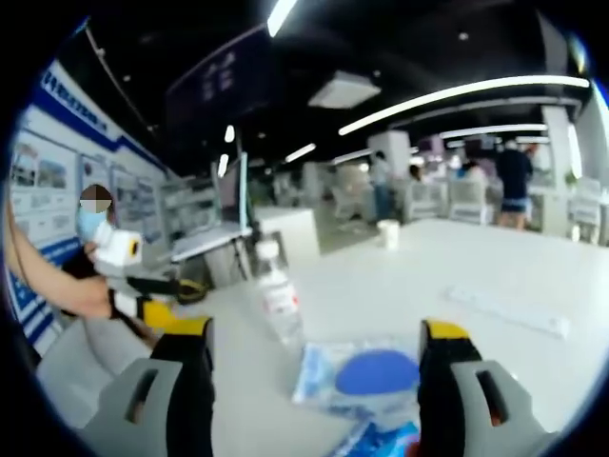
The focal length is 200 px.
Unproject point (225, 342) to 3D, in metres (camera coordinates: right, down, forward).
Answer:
(-0.170, 0.212, 0.322)

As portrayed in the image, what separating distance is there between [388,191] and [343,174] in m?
1.37

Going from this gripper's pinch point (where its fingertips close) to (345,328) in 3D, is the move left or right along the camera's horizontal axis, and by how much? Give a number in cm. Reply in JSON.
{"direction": "right", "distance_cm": 4.5}

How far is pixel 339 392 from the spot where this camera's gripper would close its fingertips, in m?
0.16

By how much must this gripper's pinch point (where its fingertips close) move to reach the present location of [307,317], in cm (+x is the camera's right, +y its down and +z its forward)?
(-2.4, 11.7, 25.5)

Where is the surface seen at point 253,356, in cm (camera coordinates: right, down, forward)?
(-10.2, 21.0, 28.4)

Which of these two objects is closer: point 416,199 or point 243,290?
point 243,290

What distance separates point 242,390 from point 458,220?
2624mm

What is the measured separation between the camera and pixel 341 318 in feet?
1.19

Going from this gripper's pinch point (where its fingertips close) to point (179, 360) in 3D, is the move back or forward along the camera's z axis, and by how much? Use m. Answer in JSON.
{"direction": "back", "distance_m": 0.069}

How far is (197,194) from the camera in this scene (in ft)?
13.13

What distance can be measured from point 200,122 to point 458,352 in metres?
0.88

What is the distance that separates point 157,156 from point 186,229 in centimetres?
187.6

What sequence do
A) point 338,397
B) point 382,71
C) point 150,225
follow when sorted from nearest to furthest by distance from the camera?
point 338,397 → point 382,71 → point 150,225

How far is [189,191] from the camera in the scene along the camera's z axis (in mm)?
3891

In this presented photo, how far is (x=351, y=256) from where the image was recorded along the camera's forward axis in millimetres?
670

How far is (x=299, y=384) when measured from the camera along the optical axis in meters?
0.20

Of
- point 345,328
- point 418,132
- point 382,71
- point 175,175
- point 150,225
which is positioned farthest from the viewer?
point 418,132

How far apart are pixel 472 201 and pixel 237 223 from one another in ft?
8.06

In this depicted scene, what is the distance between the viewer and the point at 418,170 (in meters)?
2.38

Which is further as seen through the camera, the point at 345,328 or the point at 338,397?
the point at 345,328

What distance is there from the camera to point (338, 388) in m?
0.20

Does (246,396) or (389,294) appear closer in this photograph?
(246,396)

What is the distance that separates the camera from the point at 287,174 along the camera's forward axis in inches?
186.58

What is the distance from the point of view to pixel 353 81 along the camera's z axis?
234.4 centimetres

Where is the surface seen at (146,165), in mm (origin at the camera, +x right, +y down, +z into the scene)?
(-3246, -1297, 2727)

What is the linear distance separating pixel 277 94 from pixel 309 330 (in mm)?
620
